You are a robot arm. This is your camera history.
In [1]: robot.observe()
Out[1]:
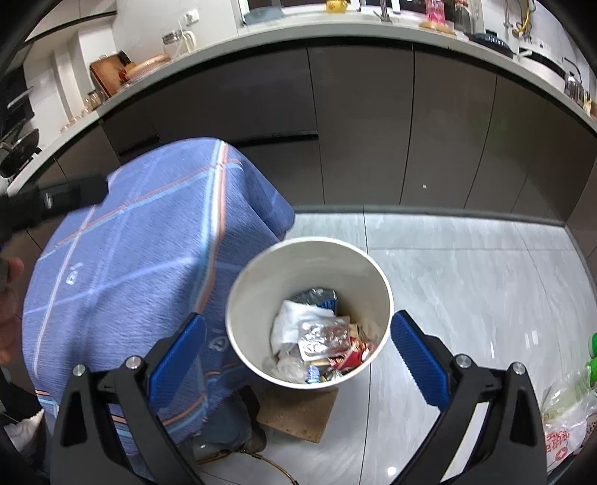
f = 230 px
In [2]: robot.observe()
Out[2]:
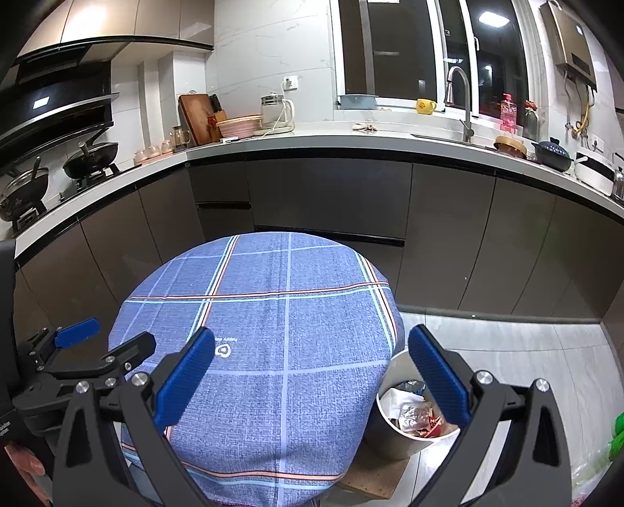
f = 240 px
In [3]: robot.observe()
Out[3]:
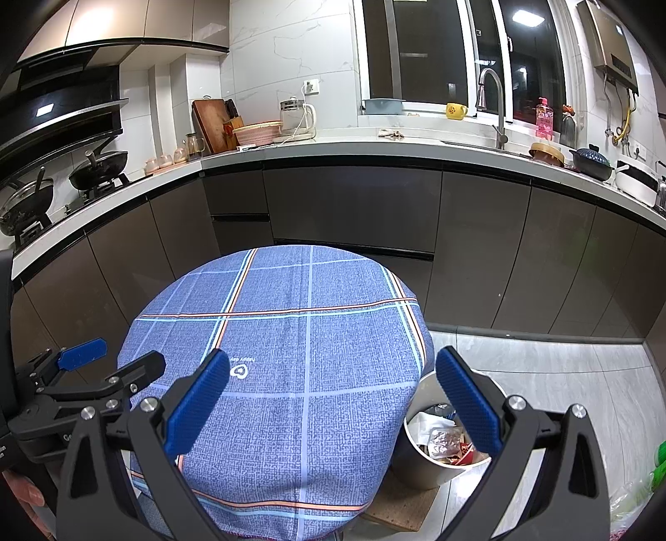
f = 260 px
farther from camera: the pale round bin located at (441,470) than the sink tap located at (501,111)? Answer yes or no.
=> no
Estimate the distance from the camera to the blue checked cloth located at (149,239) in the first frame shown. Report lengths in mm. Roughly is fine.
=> 219
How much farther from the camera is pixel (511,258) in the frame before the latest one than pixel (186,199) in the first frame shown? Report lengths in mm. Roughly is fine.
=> 523
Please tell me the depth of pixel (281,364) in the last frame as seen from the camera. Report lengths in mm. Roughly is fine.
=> 339
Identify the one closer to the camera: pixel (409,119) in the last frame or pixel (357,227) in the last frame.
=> pixel (357,227) in the last frame
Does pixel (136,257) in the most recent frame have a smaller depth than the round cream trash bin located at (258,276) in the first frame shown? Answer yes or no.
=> no
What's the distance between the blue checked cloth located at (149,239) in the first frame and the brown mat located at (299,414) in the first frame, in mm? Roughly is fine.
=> 398
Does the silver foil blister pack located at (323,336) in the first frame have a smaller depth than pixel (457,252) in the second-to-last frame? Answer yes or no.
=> yes
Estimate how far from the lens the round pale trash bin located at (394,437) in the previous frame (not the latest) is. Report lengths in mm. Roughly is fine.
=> 299
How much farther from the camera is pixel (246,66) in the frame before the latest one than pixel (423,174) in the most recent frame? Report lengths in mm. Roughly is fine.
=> 390
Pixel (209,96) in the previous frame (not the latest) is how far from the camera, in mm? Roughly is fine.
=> 1297
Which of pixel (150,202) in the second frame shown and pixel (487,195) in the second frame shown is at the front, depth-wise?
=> pixel (487,195) in the second frame shown
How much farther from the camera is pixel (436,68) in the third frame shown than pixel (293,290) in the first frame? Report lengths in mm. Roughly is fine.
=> 610
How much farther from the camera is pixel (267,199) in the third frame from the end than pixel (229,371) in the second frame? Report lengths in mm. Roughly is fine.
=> 114
